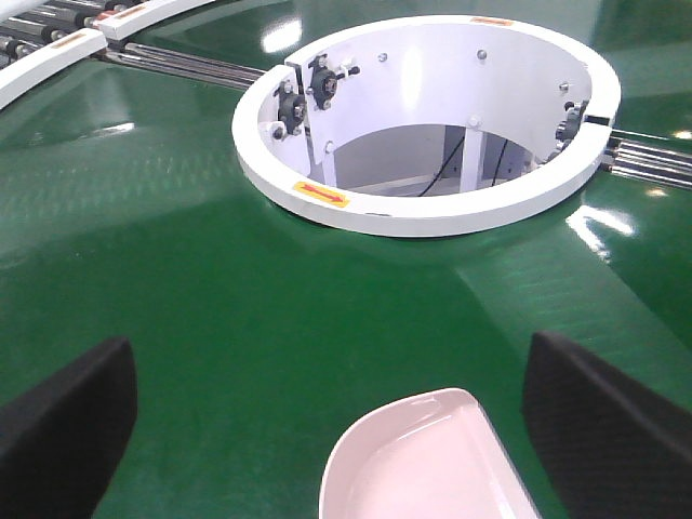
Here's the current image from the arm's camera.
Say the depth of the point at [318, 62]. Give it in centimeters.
I'd estimate 101.0 cm.
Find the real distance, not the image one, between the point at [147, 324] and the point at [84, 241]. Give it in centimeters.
Around 18.9 cm, point to point.
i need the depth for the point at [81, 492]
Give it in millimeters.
The depth is 95 mm.
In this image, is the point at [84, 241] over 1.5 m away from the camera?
no
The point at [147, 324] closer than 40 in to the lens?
yes
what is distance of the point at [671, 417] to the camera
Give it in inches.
About 3.3 in.
